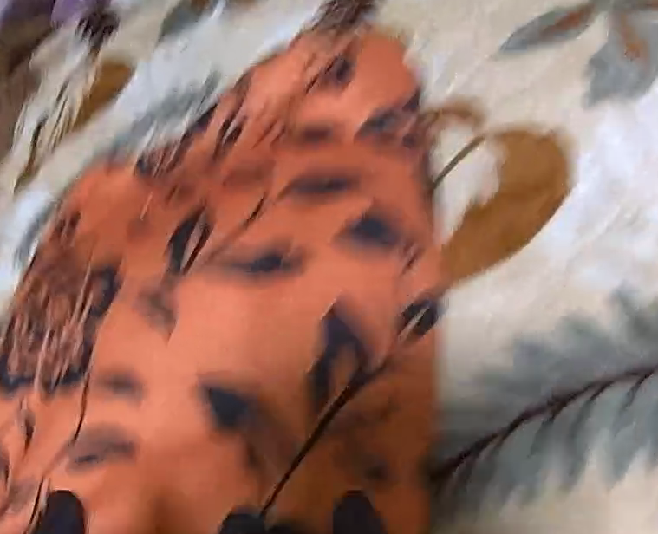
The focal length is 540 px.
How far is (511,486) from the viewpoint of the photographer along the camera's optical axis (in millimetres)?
155

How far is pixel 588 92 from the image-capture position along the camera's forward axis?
234mm

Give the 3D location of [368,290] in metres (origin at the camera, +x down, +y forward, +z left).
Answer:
(0.007, 0.166, -0.012)

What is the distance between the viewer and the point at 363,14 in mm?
353

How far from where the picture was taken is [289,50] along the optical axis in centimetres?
25.2

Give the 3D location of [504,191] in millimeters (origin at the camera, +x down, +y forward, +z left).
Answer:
(-35, 225, -78)

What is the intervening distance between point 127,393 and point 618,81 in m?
0.27

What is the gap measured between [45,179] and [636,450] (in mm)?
494

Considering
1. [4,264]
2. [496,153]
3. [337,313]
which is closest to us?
[337,313]

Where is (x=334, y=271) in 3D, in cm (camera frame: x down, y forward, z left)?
(0.1, 16.6, -0.2)

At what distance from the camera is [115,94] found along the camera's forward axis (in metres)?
0.46

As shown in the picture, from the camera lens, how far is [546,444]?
0.16 metres

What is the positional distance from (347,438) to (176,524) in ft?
0.19

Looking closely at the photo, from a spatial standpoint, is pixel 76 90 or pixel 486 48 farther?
pixel 76 90

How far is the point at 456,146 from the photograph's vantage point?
0.25 meters

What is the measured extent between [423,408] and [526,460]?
0.04 m

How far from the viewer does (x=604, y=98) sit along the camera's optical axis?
0.748ft

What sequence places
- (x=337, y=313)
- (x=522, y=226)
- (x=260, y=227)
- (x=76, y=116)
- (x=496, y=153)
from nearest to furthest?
(x=337, y=313) → (x=260, y=227) → (x=522, y=226) → (x=496, y=153) → (x=76, y=116)

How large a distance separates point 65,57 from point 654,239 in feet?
2.19

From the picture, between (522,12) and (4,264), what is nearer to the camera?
(522,12)

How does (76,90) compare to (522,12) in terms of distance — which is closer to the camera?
(522,12)

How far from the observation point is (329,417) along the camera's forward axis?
0.479 feet

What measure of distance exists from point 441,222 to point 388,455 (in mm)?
116
